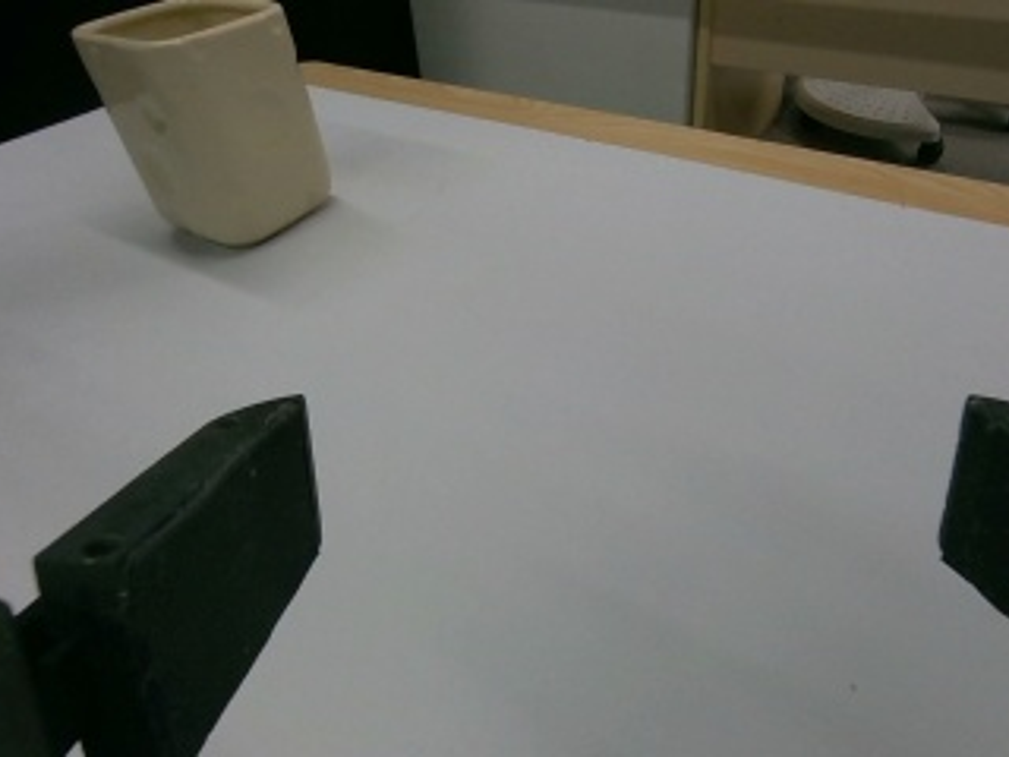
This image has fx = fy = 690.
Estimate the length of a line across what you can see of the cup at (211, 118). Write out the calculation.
Real size ~ 9.4 cm
Opposite edges: (126, 147), (303, 89)
Size in pixels = sqrt((303 - 126)**2 + (147 - 89)**2) = 186 px
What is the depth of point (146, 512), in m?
0.06
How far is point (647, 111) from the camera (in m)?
1.52
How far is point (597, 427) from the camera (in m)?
0.26
